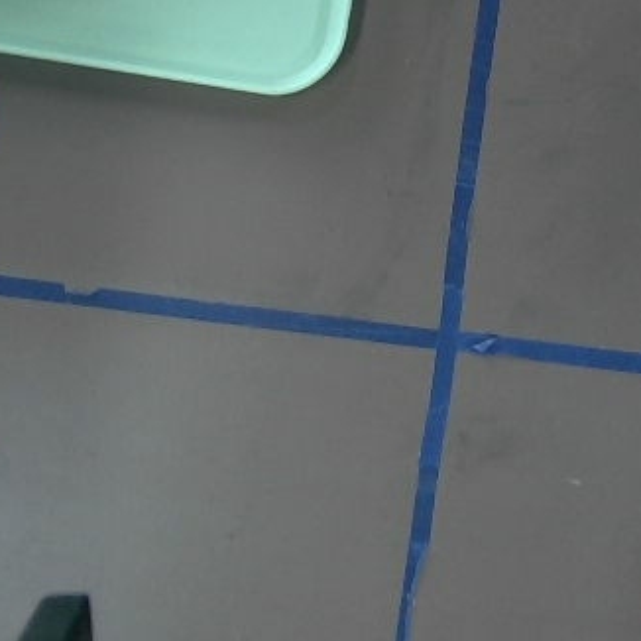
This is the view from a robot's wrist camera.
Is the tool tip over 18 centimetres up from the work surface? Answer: Yep.
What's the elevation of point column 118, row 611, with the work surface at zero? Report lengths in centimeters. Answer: Approximately 0.0 centimetres.
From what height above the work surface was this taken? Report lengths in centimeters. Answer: Approximately 44.7 centimetres.
